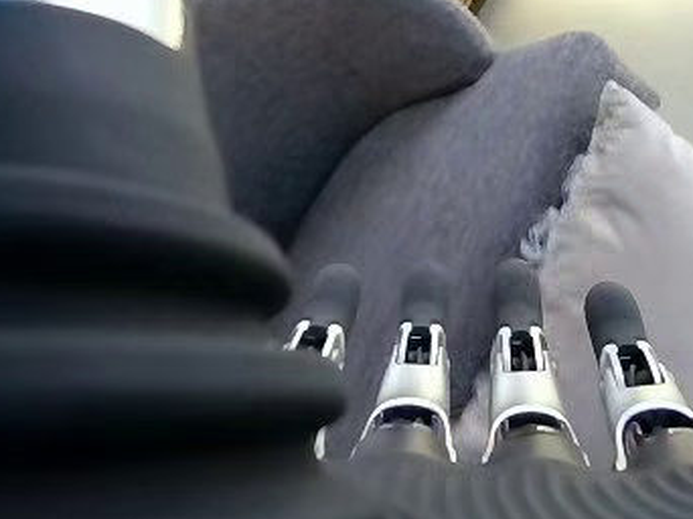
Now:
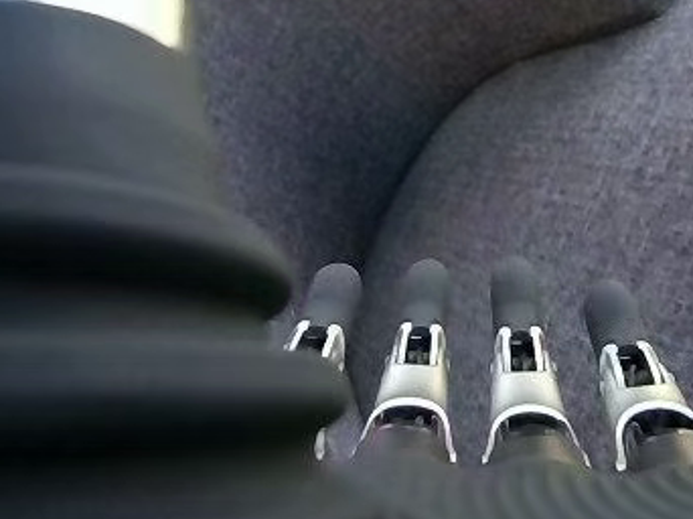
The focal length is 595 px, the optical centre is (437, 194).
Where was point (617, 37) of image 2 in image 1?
[449, 95]
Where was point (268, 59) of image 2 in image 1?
[212, 100]
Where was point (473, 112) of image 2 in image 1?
[363, 144]
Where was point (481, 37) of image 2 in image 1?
[367, 90]
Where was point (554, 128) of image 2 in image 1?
[403, 156]
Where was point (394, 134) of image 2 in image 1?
[308, 159]
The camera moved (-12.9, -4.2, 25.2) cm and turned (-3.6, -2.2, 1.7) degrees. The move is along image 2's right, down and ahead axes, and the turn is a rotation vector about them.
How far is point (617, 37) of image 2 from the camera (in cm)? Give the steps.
Match in image 1: (449, 95)
Lens distortion: small
Corrected for the turn = (449, 95) rotated by (3.6, 2.2, -1.7) degrees = (469, 55)
Parallax in x = 469 - 617 = -148 px
Pixels from centre = 469 - 437 = 32 px
Depth = (focal length · move right - pixels from centre · move ahead) / parallax = (595 · (-12.9) - 32 · 25.2) / (-148) = (-7675.5 - 806.4) / (-148) = -8481.9 / (-148) = 57.3 cm
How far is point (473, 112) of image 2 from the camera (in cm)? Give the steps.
Match in image 1: (363, 144)
Lens distortion: small
Corrected for the turn = (363, 144) rotated by (3.6, 2.2, -1.7) degrees = (384, 108)
Parallax in x = 384 - 473 = -89 px
Pixels from centre = 384 - 437 = -53 px
Depth = (focal length · move right - pixels from centre · move ahead) / parallax = (595 · (-12.9) - (-53) · 25.2) / (-89) = (-7675.5 - (-1335.6)) / (-89) = -6339.9 / (-89) = 71.2 cm
